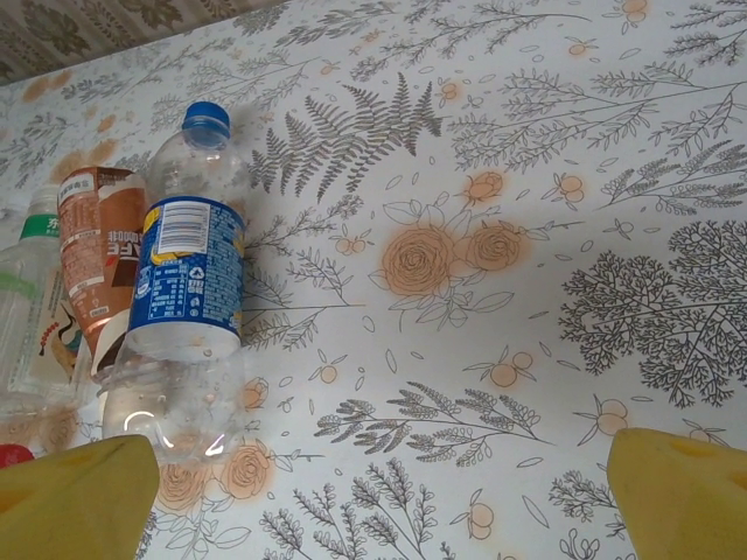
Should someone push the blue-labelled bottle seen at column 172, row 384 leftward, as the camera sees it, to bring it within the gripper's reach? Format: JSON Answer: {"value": "no"}
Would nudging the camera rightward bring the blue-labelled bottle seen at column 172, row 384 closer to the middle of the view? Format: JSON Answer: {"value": "no"}
